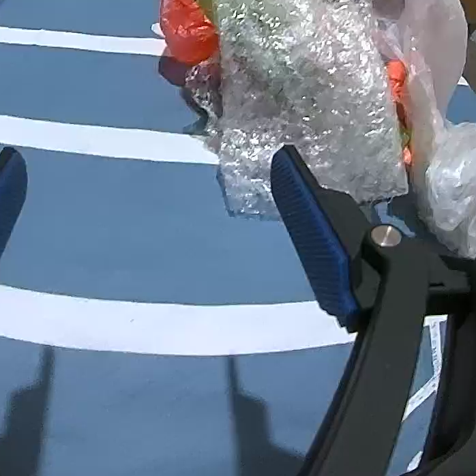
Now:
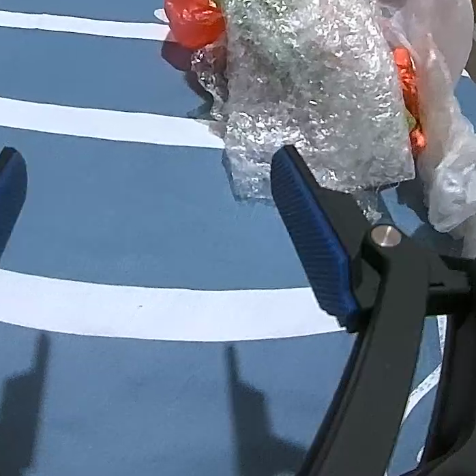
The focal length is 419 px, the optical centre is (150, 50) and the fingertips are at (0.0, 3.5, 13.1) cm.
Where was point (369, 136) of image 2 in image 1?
[362, 152]
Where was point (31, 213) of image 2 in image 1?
[30, 224]
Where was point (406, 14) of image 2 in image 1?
[401, 27]
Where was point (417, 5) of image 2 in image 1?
[411, 18]
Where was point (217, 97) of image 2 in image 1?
[211, 114]
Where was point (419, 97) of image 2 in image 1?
[413, 110]
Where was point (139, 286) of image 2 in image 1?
[137, 300]
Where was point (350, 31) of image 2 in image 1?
[343, 47]
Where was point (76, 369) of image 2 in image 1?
[81, 382]
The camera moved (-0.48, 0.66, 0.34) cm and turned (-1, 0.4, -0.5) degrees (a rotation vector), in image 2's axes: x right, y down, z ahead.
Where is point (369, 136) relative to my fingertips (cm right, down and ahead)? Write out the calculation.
In image 1: (362, 152)
Lens distortion: too large to triangulate
Depth ≈ 21.6 cm
Right of the camera ≈ 12.7 cm
Down from the camera ≈ 5.0 cm
Offset = (right, down, depth) − fingertips = (12.7, 5.0, 21.6) − (0.0, 3.5, 13.1) = (12.7, 1.5, 8.5) cm
Is that point where the fingertips would close? no
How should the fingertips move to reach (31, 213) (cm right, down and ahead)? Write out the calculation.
In image 1: (30, 224)
Lens distortion: too large to triangulate
Depth ≈ 20.7 cm
Right of the camera ≈ -6.4 cm
Down from the camera ≈ 8.8 cm
Offset = (right, down, depth) − fingertips = (-6.4, 8.8, 20.7) − (0.0, 3.5, 13.1) = (-6.4, 5.3, 7.6) cm
Is that point where the fingertips would close? no
